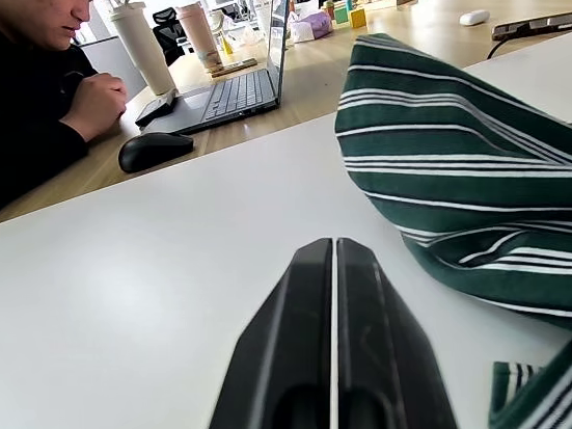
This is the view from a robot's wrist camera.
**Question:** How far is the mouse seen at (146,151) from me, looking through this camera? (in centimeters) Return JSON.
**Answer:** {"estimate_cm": 41.5}

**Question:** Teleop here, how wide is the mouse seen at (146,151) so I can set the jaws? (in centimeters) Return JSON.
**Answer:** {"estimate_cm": 4.1}

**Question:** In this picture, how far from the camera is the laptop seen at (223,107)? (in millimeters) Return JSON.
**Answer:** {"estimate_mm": 536}

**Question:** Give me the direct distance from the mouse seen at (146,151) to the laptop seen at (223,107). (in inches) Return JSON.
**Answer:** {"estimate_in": 6.7}

